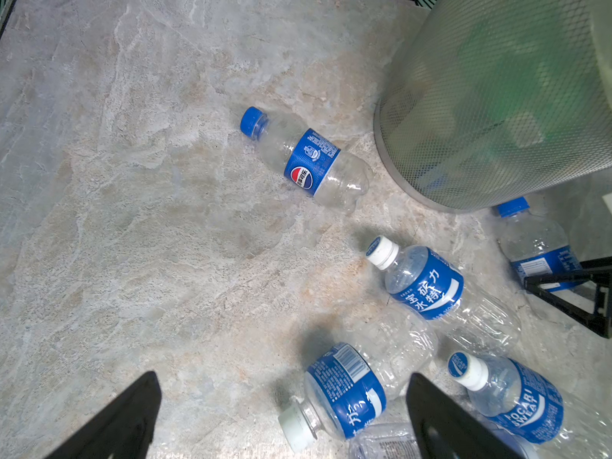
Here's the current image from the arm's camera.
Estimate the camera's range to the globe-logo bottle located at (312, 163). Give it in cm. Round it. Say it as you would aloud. twenty-seven centimetres
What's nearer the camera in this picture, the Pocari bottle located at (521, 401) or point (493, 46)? point (493, 46)
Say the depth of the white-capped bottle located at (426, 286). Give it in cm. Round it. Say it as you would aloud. twenty-six centimetres
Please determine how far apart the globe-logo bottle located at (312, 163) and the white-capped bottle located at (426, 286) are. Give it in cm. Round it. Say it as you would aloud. sixteen centimetres
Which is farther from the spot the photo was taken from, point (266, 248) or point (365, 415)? point (266, 248)
